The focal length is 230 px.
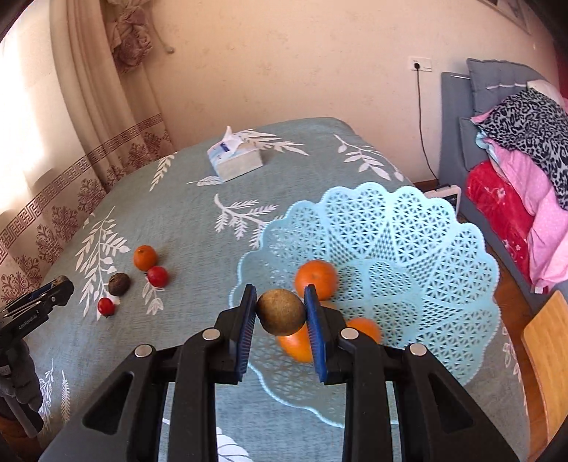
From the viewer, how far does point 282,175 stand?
1.319 feet

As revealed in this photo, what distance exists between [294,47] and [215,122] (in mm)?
599

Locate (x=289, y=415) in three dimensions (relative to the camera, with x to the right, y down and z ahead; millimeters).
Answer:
(5, 138, 128)

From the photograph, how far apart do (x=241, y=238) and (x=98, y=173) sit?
707mm

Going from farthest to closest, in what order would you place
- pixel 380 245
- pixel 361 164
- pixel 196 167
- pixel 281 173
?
pixel 196 167
pixel 281 173
pixel 361 164
pixel 380 245

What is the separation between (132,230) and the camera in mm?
389

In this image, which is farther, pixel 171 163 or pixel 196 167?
pixel 171 163

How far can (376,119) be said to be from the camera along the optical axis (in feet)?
3.744

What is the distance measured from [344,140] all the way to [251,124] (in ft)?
2.735

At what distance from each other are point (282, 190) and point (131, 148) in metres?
0.824

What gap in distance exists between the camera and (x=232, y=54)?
0.884 m

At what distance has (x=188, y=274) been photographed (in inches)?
10.64

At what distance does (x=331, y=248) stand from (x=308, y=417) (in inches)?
6.55

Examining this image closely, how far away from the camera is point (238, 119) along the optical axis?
111.7 cm

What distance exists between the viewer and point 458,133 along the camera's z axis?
0.995 meters

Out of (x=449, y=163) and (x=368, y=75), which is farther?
(x=449, y=163)

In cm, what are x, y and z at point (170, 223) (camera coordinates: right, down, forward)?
(-20.3, -1.4, 37.0)

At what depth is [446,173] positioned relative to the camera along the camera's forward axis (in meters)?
1.241

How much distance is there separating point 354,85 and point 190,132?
3.135 ft

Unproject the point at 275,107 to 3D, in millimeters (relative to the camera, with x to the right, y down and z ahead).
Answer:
(-41, -666, 1089)

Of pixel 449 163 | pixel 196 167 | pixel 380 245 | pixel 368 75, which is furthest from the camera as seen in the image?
pixel 449 163

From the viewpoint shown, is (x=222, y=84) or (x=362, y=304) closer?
(x=362, y=304)

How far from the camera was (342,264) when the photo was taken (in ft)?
0.751
